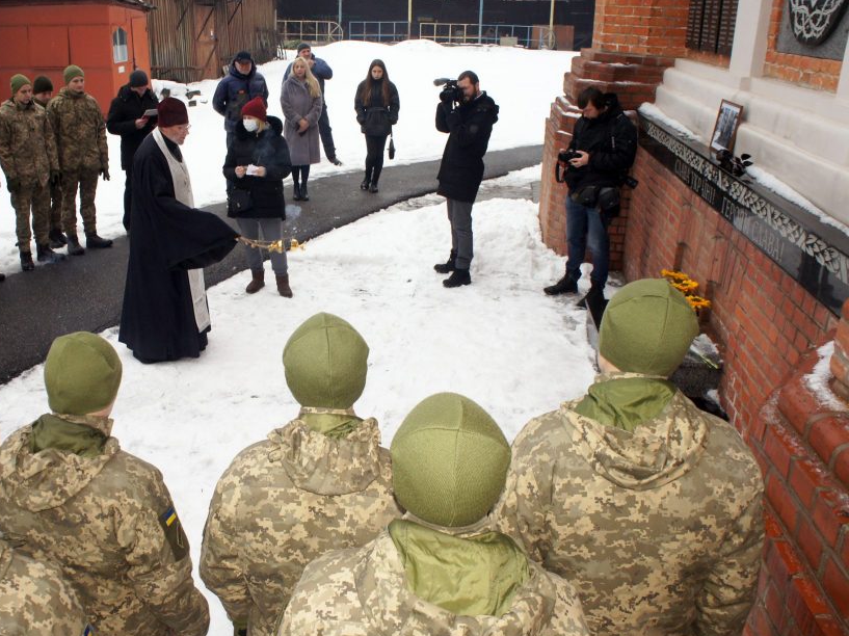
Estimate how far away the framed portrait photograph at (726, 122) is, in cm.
484.8
